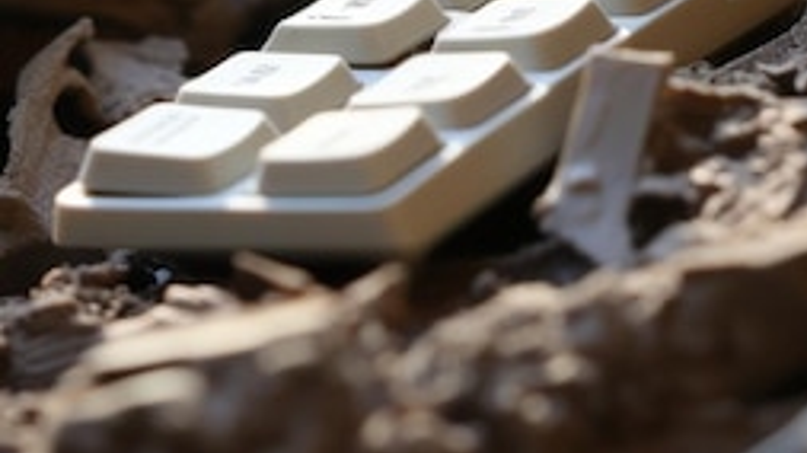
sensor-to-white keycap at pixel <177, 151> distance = 28.7 centimetres.
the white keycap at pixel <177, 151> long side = 1.3 centimetres.
